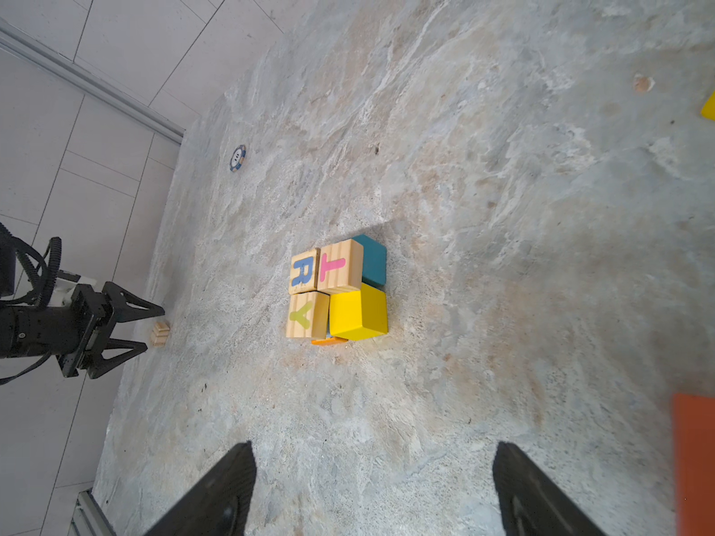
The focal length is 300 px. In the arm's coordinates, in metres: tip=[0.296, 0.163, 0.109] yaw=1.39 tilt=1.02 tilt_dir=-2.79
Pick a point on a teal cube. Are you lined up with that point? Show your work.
Teal cube: pixel (374, 278)
Going straight down, the gripper lands at: (480, 438)
Gap right in the image ≈ -0.057 m
Gap up in the image ≈ 0.096 m
Image right, in the arm's axes = (cos(yaw), sin(yaw)) = (cos(1.39), sin(1.39)) = (0.180, 0.984)
Image up, in the arm's axes = (-sin(yaw), cos(yaw)) = (-0.984, 0.180)
Move = gap right · image right + gap up · image up = -0.057 · (0.180, 0.984) + 0.096 · (-0.984, 0.180) = (-0.105, -0.039) m
Goal = tip + move = (0.296, 0.163) + (-0.105, -0.039) = (0.191, 0.124) m
Length of the move = √((-0.105)² + (-0.039)²) = 0.112 m
Lined up (within 0.02 m)? 0.112 ≥ 0.02, so no
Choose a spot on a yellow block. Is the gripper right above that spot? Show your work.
Yellow block: pixel (359, 309)
Going straight down, the gripper lands at: (480, 438)
Gap right in the image ≈ -0.059 m
Gap up in the image ≈ 0.072 m
Image right, in the arm's axes = (cos(yaw), sin(yaw)) = (cos(1.39), sin(1.39)) = (0.180, 0.984)
Image up, in the arm's axes = (-sin(yaw), cos(yaw)) = (-0.984, 0.180)
Move = gap right · image right + gap up · image up = -0.059 · (0.180, 0.984) + 0.072 · (-0.984, 0.180) = (-0.081, -0.045) m
Goal = tip + move = (0.296, 0.163) + (-0.081, -0.045) = (0.215, 0.118) m
Length of the move = √((-0.081)² + (-0.045)²) = 0.093 m
Lined up (within 0.02 m)? 0.093 ≥ 0.02, so no
